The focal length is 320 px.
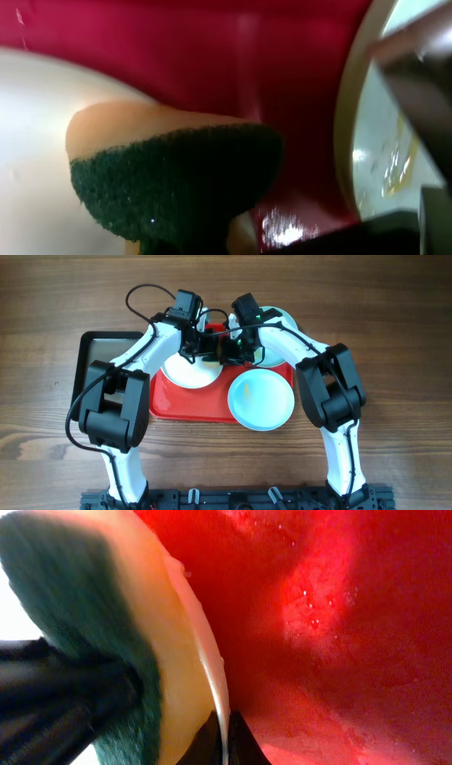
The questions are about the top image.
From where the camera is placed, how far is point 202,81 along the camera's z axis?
12.4 centimetres

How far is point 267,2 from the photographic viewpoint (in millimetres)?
129

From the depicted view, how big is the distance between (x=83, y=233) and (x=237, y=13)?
0.338 ft

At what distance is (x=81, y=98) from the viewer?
106 millimetres

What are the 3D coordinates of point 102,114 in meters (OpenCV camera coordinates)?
(-0.042, -0.005, 0.105)

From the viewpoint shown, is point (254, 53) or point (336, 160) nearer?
point (254, 53)

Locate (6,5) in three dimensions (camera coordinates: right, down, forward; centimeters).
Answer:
(-6.6, -3.7, 8.9)

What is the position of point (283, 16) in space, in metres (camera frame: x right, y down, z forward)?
(0.023, -0.046, 0.135)

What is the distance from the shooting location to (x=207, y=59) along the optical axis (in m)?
0.123

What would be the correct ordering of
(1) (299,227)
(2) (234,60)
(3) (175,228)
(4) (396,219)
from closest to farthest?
(3) (175,228) → (4) (396,219) → (2) (234,60) → (1) (299,227)

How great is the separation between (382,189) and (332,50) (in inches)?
3.18

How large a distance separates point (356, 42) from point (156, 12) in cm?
9.4

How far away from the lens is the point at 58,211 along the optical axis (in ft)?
0.364

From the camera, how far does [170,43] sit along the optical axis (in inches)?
4.54

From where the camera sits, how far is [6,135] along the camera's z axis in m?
0.100

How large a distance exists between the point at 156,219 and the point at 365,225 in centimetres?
6.8

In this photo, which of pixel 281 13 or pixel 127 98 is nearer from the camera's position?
pixel 127 98

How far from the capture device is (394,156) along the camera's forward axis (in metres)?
0.177

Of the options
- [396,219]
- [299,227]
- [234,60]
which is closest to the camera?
[396,219]

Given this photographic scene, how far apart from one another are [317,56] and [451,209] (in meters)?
0.078

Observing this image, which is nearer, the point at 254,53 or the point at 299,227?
the point at 254,53

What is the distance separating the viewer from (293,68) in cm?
14.3

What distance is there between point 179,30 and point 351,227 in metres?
0.090
